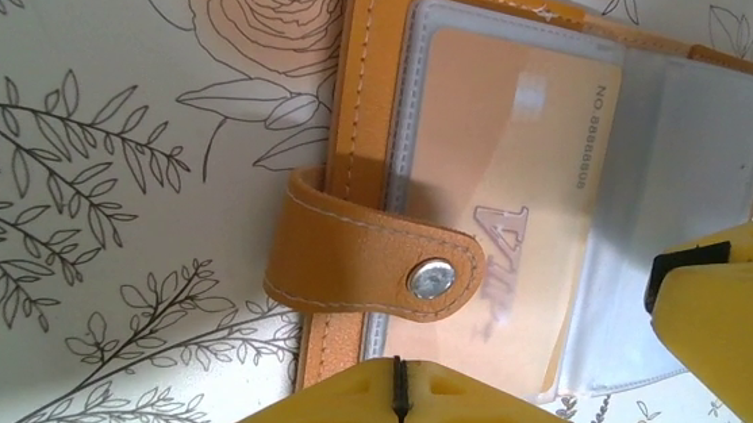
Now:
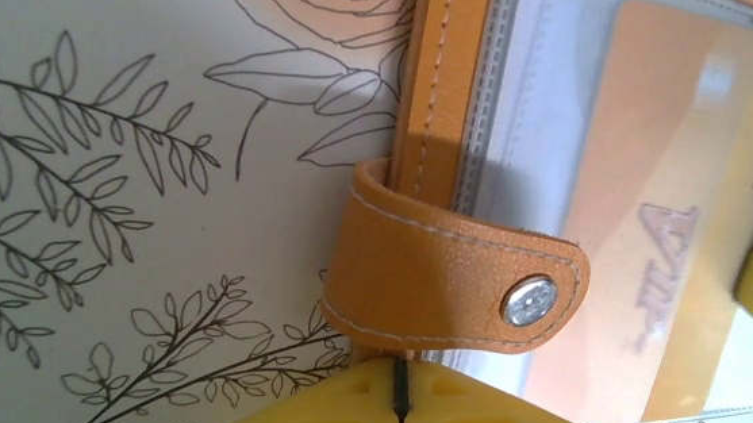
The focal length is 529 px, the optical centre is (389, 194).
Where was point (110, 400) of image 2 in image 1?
[103, 360]
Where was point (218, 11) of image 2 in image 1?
[186, 51]
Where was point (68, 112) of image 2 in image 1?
[72, 130]
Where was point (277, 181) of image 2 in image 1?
[237, 183]
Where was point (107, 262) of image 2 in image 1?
[101, 247]
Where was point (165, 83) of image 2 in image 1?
[146, 106]
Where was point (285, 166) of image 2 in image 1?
[242, 171]
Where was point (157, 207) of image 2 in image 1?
[141, 203]
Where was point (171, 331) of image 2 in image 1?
[152, 304]
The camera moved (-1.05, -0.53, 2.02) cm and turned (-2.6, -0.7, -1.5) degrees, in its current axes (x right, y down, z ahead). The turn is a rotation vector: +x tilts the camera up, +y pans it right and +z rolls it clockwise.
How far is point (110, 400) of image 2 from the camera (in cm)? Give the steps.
Same point in image 1: (103, 360)
Lens distortion: small
With the camera's turn undone = (103, 360) rotated by (2.6, 0.7, 1.5) degrees = (111, 326)
Shift in y = 326 − 400 = -74 px
Pixels from centre = 326 − 194 = 132 px
Depth = (focal length × move down − pixels from centre × move ahead) ÷ shift = (529 × (-0.53) − 132 × 2.02) ÷ (-74) = (-280.37 − 266.64) ÷ (-74) = -547.01 ÷ (-74) = 7.4 cm
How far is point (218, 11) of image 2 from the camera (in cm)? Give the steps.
Same point in image 1: (186, 51)
Lens distortion: small
With the camera's turn undone = (186, 51) rotated by (2.6, 0.7, 1.5) degrees = (195, 20)
Shift in x = 195 − 218 = -23 px
Pixels from centre = 195 − 389 = -194 px
Depth = (focal length × move right − pixels from centre × move ahead) ÷ shift = (529 × (-1.05) − (-194) × 2.02) ÷ (-23) = (-555.45 − (-391.88)) ÷ (-23) = -163.57 ÷ (-23) = 7.1 cm
